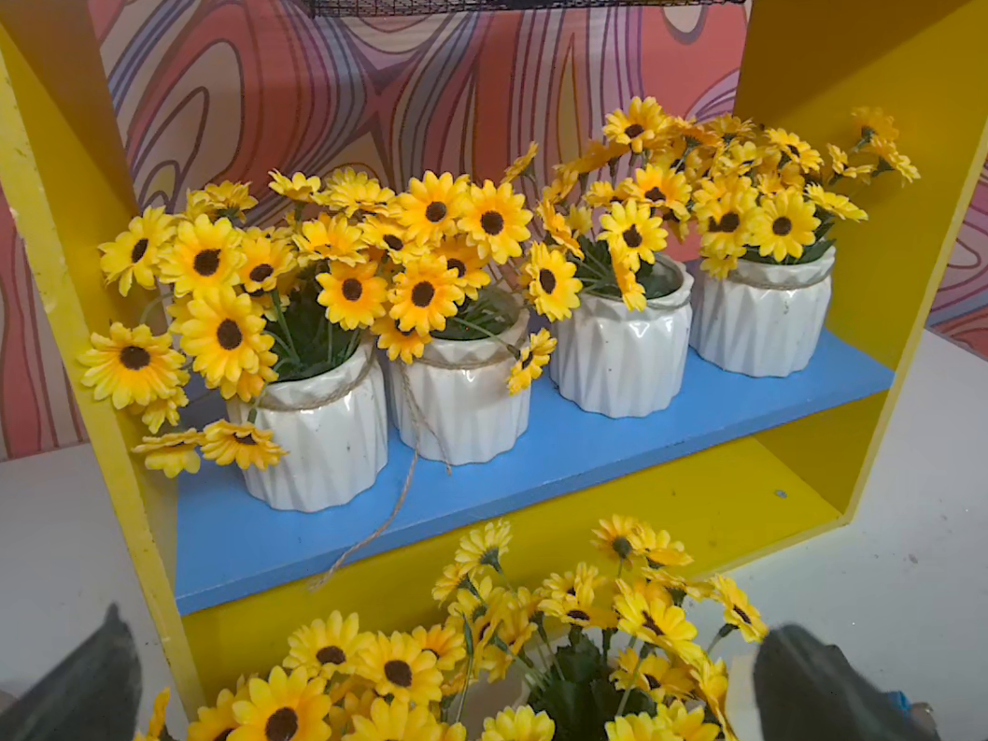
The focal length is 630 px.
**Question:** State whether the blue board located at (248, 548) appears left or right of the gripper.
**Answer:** Left, as far as I can tell.

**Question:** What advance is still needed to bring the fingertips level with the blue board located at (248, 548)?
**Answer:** 18.0 cm in the pointing direction.

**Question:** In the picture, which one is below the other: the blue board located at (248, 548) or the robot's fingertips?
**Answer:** The robot's fingertips appear below the blue board located at (248, 548) in the picture.

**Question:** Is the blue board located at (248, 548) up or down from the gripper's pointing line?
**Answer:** The gripper should go down.

